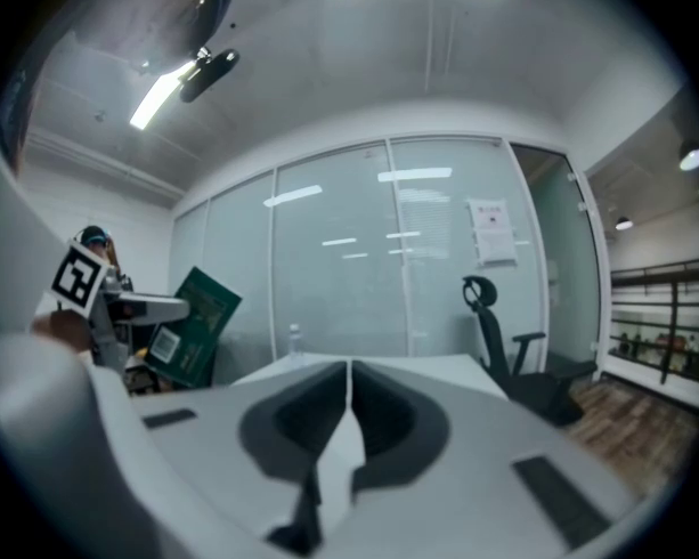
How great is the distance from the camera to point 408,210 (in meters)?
1.155

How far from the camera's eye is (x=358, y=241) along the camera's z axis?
1.229 meters

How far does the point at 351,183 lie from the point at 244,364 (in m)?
1.929

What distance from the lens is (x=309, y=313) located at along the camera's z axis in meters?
1.286

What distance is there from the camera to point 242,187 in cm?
160.2

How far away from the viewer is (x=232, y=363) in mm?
1470

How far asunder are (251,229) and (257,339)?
1039 millimetres

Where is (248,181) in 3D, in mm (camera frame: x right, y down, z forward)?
(-1121, -1083, 1585)

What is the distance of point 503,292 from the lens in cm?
95.4

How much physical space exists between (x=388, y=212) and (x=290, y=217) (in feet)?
2.707

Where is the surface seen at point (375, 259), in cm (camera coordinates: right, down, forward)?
(18.4, -14.0, 118.9)

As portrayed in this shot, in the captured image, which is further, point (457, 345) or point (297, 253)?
point (297, 253)

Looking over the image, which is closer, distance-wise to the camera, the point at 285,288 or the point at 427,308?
the point at 427,308

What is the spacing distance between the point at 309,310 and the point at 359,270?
49.2cm

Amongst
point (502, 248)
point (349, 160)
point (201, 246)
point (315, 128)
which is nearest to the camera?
point (502, 248)

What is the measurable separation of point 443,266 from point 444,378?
0.743 meters

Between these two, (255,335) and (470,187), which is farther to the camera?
(255,335)

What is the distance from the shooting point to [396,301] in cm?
113.5

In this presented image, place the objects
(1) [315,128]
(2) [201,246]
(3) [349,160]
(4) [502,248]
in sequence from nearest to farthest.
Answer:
(4) [502,248] < (3) [349,160] < (1) [315,128] < (2) [201,246]

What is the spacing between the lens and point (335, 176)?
131.7 cm

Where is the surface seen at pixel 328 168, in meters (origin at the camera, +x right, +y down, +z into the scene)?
(-0.178, -0.974, 1.341)

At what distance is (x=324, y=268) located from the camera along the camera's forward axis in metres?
1.279

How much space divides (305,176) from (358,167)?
0.495 metres
